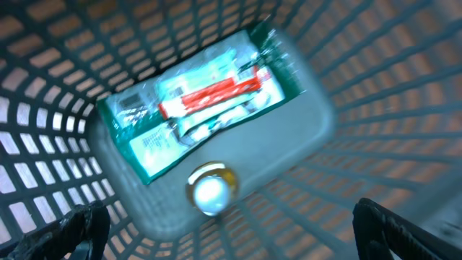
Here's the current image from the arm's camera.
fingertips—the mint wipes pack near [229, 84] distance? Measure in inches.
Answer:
10.6
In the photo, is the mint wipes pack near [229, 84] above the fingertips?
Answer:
yes
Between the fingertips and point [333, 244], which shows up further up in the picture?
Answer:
the fingertips
